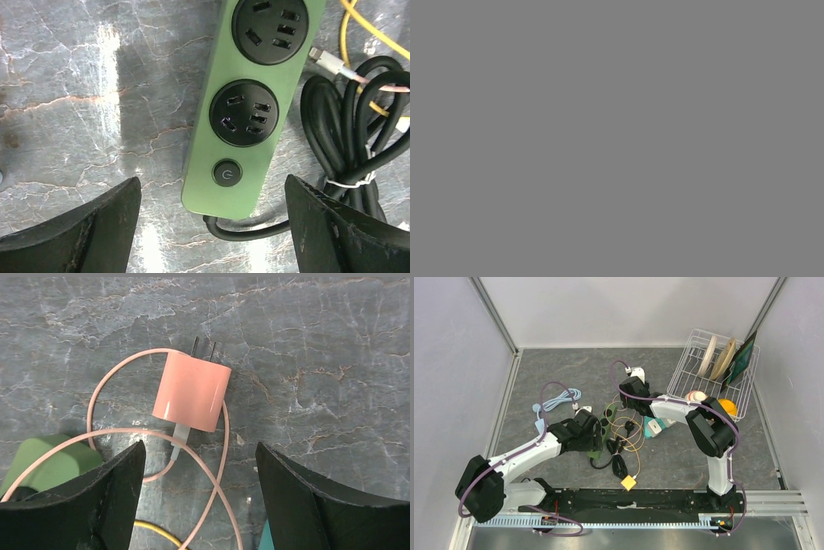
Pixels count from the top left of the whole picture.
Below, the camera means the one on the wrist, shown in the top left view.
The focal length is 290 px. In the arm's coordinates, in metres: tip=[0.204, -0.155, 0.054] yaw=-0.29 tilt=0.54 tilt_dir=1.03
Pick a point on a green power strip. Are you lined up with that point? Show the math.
Green power strip: at (250, 71)
Where the gripper would land: (209, 171)
Error right in the image ≈ 0.021 m
Error up in the image ≈ 0.055 m
Image right, in the arm's axes = (cos(yaw), sin(yaw)) = (cos(-0.29), sin(-0.29)) = (0.958, -0.286)
Image up, in the arm's axes = (-sin(yaw), cos(yaw)) = (0.286, 0.958)
Move = error right · image right + error up · image up = 0.021 · (0.958, -0.286) + 0.055 · (0.286, 0.958) = (0.036, 0.047) m
New position = tip + move = (0.204, -0.155) + (0.036, 0.047) = (0.240, -0.108) m
Distance to move = √(0.036² + 0.047²) = 0.059 m
Lined up (within 0.02 m)? 0.059 ≥ 0.02, so no
